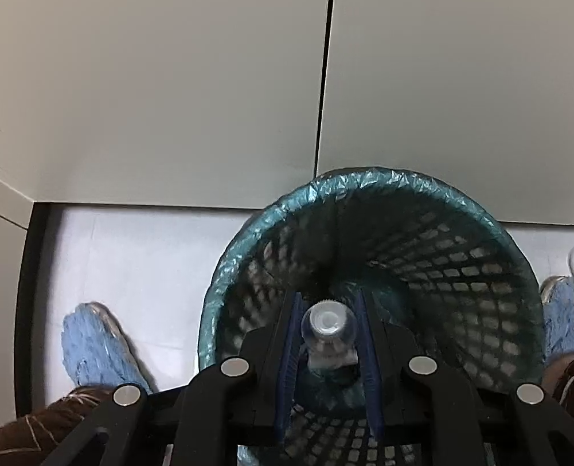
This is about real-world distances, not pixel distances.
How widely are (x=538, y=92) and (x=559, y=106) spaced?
0.058 feet

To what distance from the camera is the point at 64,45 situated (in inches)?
4.64

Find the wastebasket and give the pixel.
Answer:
(444,255)

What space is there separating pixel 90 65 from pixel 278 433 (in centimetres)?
16.2

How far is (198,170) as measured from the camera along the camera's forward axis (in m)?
0.226

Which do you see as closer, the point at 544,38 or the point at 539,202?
the point at 544,38

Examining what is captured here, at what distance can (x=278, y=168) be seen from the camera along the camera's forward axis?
0.215 metres

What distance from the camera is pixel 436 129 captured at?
0.523ft

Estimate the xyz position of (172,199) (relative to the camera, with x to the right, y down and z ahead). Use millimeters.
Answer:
(-94, -26, 277)

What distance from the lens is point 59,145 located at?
0.200 meters

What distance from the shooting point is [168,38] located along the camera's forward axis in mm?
119

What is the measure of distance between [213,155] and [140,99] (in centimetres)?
6.1

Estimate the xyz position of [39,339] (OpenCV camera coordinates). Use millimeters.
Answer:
(-411, 176, 459)

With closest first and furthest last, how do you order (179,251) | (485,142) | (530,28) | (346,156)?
(530,28)
(485,142)
(346,156)
(179,251)

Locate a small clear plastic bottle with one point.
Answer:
(330, 329)

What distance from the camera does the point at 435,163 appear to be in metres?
0.189

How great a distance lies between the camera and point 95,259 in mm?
485

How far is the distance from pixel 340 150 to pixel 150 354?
1.359 feet
